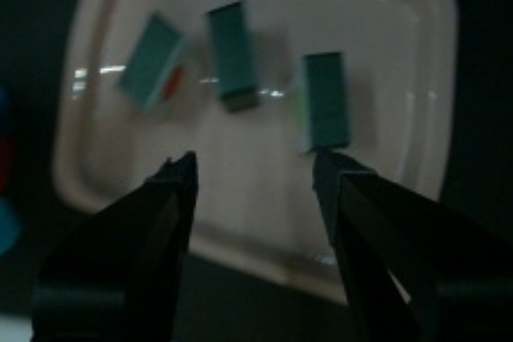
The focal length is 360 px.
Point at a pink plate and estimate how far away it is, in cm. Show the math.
Location: (377, 26)
Edge pixels: (68, 43), (446, 157)
Size in pixels = √((446 − 68)² + (157 − 43)²) = 395 px
Real size ≈ 26.5 cm
Depth = focal length × real size ÷ size in pixels = 360 × 26.5 ÷ 395 = 24.2 cm
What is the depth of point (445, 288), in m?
0.070
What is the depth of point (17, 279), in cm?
25.3
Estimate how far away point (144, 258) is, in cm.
8.5
